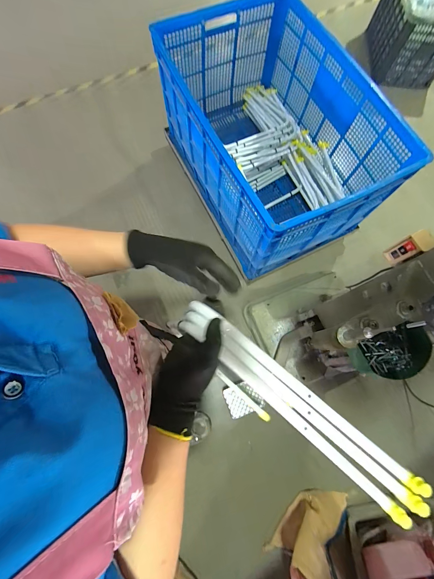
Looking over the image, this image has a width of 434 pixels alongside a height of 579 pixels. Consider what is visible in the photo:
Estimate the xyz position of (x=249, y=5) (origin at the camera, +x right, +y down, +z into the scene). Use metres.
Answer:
(0.134, -1.173, 1.050)

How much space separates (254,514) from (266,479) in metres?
0.147

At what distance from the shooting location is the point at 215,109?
1531mm

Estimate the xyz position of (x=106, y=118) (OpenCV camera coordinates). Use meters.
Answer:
(-0.758, -1.184, 1.806)

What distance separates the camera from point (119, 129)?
1841 millimetres

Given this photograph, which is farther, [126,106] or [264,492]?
[126,106]

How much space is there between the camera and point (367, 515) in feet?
3.704

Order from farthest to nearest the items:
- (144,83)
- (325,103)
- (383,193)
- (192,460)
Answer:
(144,83) > (192,460) > (325,103) > (383,193)

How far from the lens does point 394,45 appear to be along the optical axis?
1.562m

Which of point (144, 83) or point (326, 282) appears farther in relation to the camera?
point (144, 83)

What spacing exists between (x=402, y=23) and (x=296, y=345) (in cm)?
194.4

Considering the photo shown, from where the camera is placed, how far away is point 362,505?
3.806ft

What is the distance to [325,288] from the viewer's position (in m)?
1.322

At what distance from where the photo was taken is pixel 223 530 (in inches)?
48.42

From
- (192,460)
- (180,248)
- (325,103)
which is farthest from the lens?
(192,460)

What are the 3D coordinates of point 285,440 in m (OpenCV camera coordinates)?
(0.329, 0.723, 1.289)

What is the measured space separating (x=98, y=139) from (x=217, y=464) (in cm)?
226.2

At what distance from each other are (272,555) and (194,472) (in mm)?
452

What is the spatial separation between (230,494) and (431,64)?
275.2 centimetres

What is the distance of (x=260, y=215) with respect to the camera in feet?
2.913

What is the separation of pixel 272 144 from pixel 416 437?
5.035ft

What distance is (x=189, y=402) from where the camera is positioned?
1.073 ft

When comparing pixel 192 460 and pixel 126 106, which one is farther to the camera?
pixel 126 106
